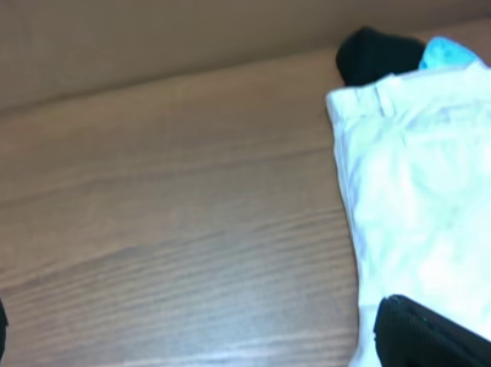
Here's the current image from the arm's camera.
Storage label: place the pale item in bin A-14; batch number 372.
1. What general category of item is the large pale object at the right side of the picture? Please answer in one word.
Clothing
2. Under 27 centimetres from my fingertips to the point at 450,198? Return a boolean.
False
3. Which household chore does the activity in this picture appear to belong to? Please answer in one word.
Laundry
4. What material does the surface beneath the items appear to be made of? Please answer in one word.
Wood
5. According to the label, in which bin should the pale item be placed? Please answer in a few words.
Bin A-14
